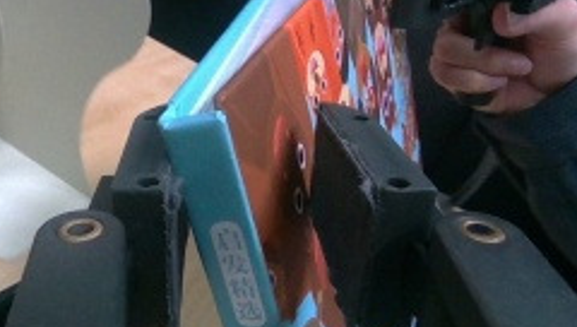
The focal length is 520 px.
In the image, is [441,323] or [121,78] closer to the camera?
[441,323]

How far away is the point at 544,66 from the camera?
1.166ft

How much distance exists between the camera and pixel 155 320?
83 millimetres

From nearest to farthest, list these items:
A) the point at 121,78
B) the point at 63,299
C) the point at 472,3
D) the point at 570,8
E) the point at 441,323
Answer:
the point at 63,299
the point at 441,323
the point at 472,3
the point at 570,8
the point at 121,78

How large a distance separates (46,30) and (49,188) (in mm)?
109

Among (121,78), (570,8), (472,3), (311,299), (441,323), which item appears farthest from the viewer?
(121,78)

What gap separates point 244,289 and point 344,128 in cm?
3.4

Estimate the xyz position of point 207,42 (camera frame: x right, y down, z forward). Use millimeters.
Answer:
(-232, -349, 1466)

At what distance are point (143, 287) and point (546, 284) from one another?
54 mm

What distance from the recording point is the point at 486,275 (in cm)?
6.8

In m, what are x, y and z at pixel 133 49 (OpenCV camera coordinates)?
(-0.094, -0.069, 0.304)

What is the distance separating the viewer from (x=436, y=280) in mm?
75

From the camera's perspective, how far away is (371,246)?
0.082 m

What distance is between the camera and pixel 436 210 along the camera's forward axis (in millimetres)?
81

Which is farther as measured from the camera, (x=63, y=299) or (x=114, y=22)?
(x=114, y=22)

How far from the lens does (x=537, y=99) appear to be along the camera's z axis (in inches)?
14.70

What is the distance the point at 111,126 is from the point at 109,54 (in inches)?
5.77

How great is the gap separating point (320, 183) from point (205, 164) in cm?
3.0

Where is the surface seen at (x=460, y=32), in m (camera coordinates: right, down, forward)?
(0.104, -0.081, 0.338)

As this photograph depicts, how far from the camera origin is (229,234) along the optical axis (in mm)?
86

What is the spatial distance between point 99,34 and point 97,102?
0.175 metres

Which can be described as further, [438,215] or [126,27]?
[126,27]

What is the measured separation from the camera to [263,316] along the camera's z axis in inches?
3.66
